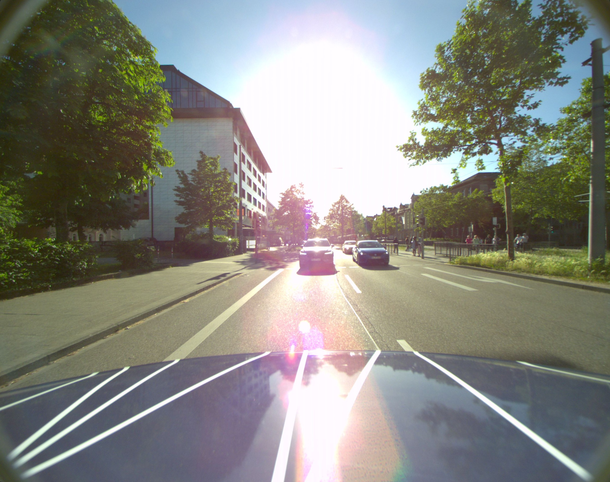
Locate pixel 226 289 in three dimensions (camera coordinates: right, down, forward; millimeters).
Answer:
(-2793, 1634, 7559)

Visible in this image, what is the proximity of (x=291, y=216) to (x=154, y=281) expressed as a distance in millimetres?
27250

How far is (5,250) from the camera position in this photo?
549 centimetres

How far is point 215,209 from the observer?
18903mm

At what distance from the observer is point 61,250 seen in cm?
679

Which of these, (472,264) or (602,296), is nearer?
(602,296)

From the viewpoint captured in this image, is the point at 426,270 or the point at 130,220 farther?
the point at 130,220

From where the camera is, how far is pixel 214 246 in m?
17.8

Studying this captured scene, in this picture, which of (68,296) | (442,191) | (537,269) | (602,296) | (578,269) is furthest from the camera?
(442,191)

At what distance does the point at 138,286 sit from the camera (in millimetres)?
7490

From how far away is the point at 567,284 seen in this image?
652 centimetres

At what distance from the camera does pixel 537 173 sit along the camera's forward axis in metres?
26.8

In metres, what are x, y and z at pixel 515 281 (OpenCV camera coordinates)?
(7.23, 1.32, 7.40)

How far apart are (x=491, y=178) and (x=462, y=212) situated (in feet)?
68.3

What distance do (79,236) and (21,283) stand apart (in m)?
45.5

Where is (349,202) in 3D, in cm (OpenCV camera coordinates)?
(1099, -1029, 5404)

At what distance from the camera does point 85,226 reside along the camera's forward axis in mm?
19550

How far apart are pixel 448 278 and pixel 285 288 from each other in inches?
249

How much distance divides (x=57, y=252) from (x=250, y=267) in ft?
26.5

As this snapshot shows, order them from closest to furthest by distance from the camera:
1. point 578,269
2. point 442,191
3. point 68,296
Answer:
point 68,296
point 578,269
point 442,191

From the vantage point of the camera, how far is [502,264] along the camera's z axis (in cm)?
913

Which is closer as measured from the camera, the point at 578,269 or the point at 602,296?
the point at 602,296

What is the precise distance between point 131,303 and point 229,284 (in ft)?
10.5
